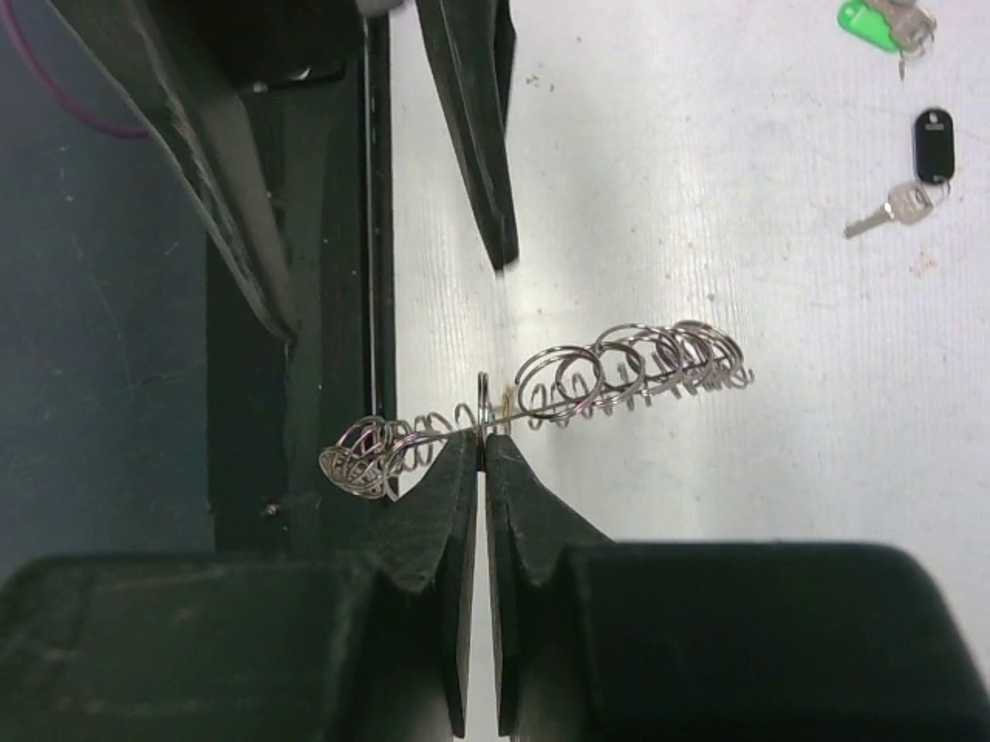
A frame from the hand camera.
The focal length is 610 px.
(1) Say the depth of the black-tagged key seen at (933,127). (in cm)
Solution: About 37.5 centimeters.
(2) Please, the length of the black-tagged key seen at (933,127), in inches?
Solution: About 1.8 inches.
